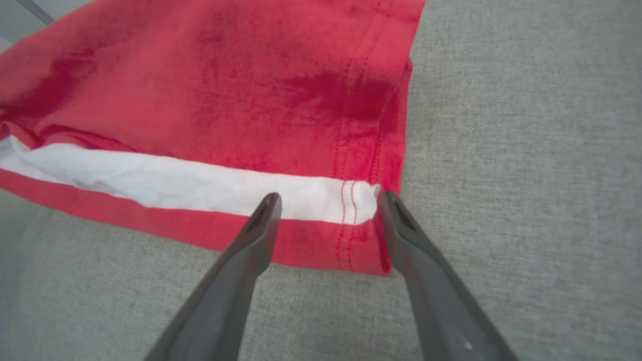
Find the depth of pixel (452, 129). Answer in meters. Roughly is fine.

0.12 m

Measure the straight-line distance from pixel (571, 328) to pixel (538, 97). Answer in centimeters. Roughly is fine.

10 cm

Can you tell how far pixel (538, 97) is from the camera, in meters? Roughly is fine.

0.12 m

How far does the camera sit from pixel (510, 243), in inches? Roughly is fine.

4 in

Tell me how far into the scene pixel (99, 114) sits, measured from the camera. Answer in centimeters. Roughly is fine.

14 cm

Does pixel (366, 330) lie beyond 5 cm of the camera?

Yep

